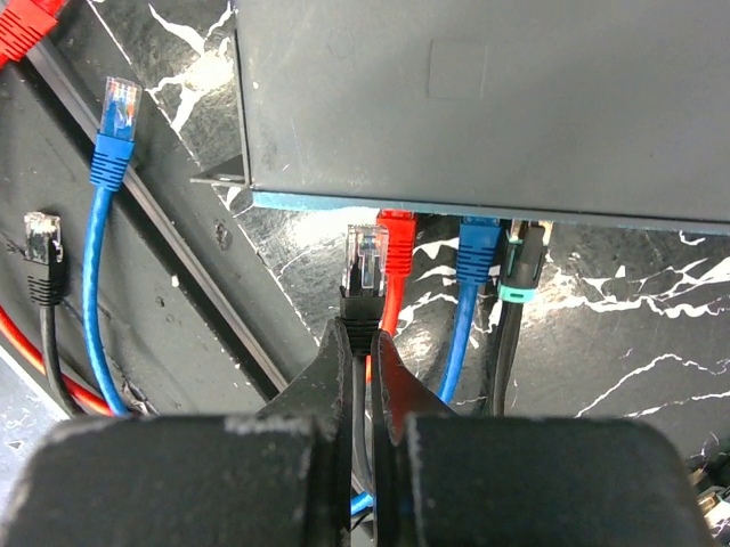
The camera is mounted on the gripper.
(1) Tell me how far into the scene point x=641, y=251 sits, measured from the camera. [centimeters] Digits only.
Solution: 15.9
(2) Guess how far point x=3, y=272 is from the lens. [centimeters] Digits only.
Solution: 21.2
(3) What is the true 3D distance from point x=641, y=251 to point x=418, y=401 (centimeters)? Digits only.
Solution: 12.1
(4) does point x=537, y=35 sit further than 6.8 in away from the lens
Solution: No.
